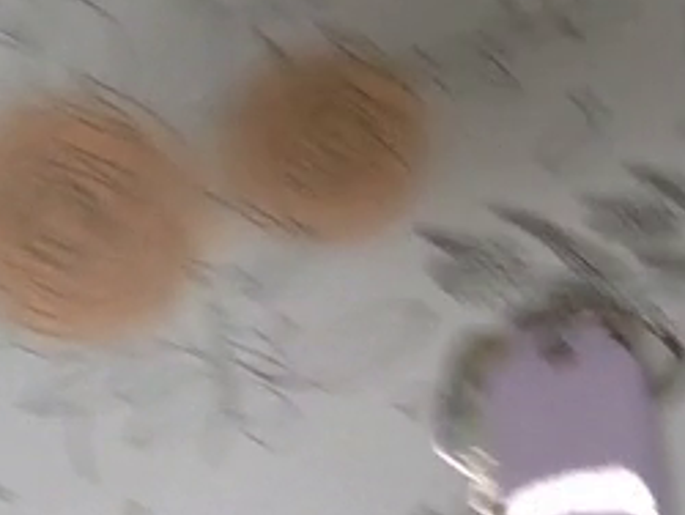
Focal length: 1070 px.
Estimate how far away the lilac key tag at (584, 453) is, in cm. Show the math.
Real span ≈ 3.1 cm
Edge pixels: (439, 452), (664, 455)
Span in the image = √((664 - 439)² + (455 - 452)²) = 225 px
Depth = focal length × real span / span in the image = 1070 × 3.1 / 225 = 14.7 cm
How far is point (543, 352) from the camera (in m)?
0.152
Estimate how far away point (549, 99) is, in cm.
14.9
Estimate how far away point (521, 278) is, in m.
0.152
